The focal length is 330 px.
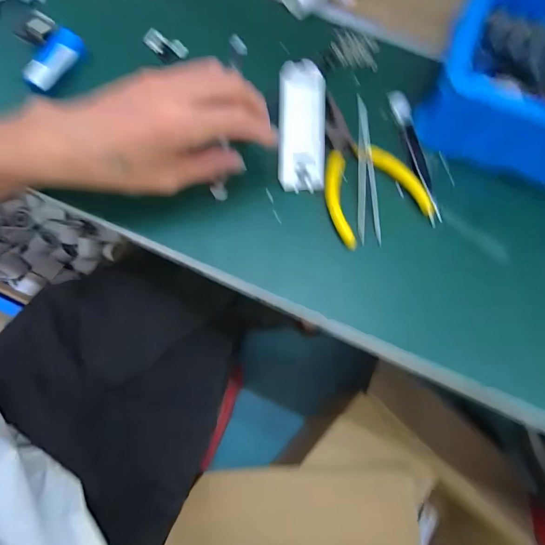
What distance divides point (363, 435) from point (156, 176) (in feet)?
1.987

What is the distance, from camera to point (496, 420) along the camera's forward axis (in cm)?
80.7

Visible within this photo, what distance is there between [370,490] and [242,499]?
11.65 inches

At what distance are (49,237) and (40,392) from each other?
673 mm

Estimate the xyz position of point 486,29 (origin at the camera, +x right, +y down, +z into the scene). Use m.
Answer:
(0.193, -0.218, 0.301)

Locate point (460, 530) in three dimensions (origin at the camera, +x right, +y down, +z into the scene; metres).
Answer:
(0.419, 0.577, 0.747)

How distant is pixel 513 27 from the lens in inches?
11.72

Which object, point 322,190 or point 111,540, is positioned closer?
point 322,190

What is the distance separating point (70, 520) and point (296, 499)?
1.957 feet

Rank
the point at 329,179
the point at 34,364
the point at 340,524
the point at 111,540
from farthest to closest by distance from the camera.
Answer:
1. the point at 340,524
2. the point at 34,364
3. the point at 111,540
4. the point at 329,179

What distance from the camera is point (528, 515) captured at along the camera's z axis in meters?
0.688

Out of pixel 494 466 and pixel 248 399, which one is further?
pixel 248 399

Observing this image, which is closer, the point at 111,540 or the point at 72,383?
the point at 111,540

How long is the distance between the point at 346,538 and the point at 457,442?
342 mm

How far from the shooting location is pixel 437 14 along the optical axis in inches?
15.78

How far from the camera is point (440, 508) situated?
82.0cm

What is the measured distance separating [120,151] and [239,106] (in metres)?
0.083

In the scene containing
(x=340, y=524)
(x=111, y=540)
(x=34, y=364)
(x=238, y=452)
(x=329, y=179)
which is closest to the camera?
(x=329, y=179)

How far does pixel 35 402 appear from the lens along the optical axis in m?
0.356

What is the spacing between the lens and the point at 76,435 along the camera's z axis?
1.162ft

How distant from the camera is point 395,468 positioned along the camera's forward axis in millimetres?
623

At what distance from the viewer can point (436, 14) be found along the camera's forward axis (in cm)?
40.0

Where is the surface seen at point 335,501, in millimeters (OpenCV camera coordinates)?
(144, 522, 762)
